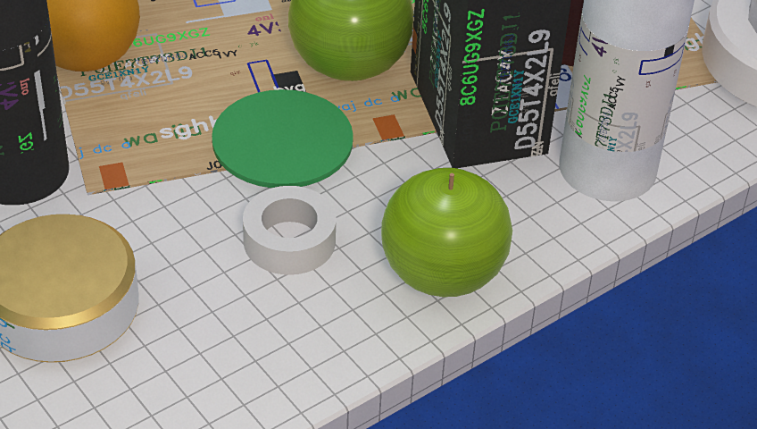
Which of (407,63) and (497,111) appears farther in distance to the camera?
(407,63)

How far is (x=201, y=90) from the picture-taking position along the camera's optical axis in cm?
102.0

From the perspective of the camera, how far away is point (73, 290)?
85.0cm

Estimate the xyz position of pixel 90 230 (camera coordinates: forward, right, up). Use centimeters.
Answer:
(88.3, -15.8, -0.9)

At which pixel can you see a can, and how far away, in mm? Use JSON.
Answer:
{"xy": [64, 288], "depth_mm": 851}

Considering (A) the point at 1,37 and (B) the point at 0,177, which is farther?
(B) the point at 0,177

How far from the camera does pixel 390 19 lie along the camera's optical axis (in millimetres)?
988

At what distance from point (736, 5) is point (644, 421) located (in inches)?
28.50

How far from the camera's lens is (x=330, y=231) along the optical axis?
911 millimetres

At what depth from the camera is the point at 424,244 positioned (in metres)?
0.860

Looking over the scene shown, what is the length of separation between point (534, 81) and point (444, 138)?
73 mm

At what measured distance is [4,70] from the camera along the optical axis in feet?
2.867

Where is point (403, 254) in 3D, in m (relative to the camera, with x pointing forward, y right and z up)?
(0.870, 0.013, -0.021)

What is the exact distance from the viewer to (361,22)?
980mm

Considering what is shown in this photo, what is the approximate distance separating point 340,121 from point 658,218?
20.4cm

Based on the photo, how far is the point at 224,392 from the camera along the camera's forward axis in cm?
85.0

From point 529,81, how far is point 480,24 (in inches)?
2.31
